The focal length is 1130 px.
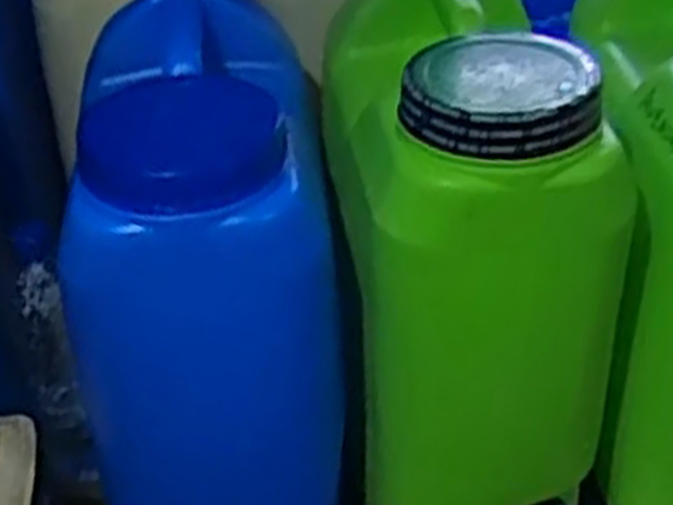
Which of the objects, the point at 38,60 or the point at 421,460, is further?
the point at 38,60

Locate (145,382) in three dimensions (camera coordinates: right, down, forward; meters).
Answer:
(-0.132, 0.090, 0.779)

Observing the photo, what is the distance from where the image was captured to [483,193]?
2.240ft

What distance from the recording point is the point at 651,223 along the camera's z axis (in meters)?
0.76

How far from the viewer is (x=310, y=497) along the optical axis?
88.0cm

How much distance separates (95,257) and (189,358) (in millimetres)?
110

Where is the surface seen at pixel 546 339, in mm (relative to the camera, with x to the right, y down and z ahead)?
(143, 60, 779)

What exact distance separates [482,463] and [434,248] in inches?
8.74

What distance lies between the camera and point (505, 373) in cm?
79.4

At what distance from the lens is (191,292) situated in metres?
0.72

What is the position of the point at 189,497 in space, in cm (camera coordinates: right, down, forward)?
(-11.2, 18.6, 85.6)

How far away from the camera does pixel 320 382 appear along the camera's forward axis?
2.627 feet

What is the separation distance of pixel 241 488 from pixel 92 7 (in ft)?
1.50

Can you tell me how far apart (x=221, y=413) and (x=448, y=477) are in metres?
0.18

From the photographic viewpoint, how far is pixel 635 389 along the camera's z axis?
0.85m

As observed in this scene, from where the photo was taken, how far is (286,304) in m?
0.73

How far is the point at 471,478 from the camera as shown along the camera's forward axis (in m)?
0.86

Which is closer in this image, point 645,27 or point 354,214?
point 354,214

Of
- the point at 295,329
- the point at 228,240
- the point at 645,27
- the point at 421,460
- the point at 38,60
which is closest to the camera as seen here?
the point at 228,240

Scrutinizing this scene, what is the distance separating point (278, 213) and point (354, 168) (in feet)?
0.36

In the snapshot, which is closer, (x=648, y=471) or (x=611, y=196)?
(x=611, y=196)

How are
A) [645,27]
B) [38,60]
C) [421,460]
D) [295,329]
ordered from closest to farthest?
1. [295,329]
2. [421,460]
3. [645,27]
4. [38,60]

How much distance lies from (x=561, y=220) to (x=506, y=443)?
211 mm
